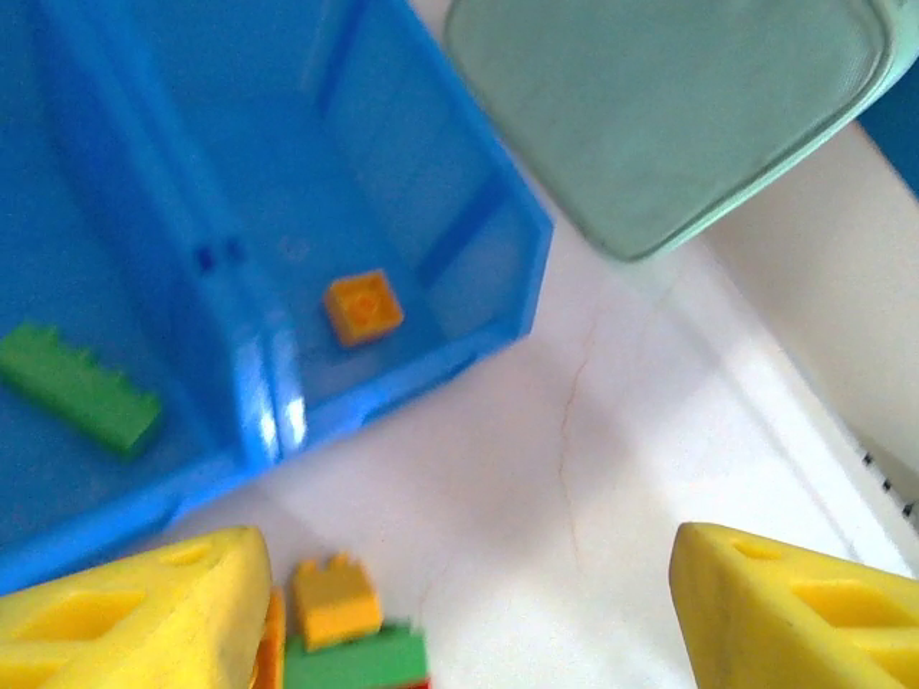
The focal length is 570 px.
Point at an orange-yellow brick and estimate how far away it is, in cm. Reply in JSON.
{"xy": [336, 599], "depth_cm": 23.9}
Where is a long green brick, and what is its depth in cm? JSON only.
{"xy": [59, 376], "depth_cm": 22.2}
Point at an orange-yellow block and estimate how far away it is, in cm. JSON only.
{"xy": [362, 305], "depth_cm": 31.8}
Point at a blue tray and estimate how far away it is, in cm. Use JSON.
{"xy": [339, 165], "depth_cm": 36.5}
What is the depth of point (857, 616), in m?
0.070
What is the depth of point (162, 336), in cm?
25.5
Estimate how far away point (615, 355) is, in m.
0.416
